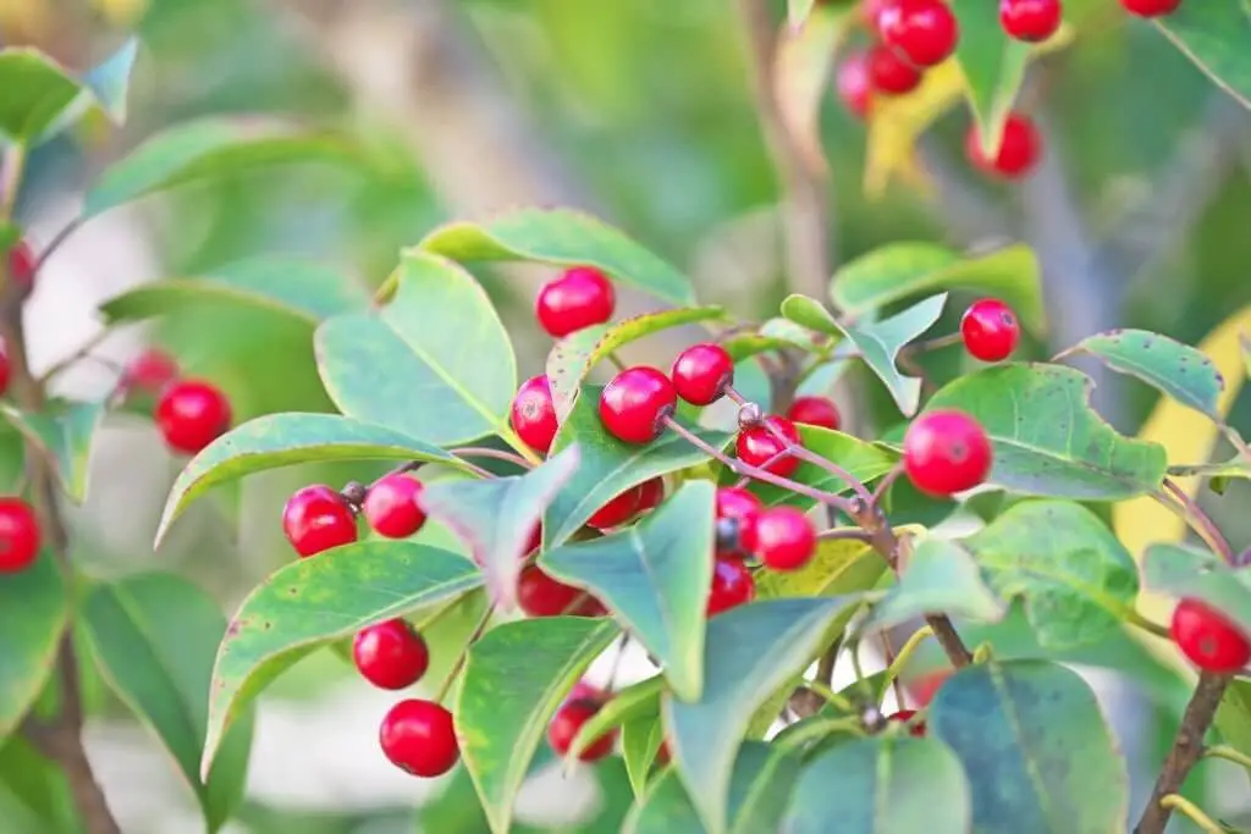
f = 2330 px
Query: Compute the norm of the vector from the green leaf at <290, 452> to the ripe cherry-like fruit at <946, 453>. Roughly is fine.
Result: 8 centimeters.
